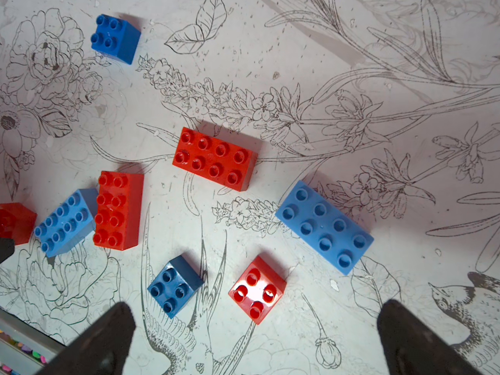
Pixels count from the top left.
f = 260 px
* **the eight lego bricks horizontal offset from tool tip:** 66 millimetres to the left
